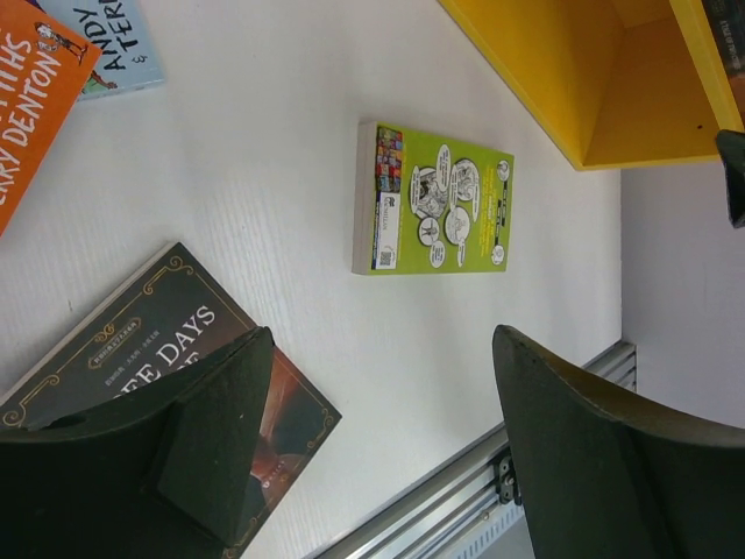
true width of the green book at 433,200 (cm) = 12.9
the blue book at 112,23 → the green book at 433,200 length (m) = 0.278
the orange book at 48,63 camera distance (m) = 0.227
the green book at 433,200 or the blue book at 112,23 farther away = green book
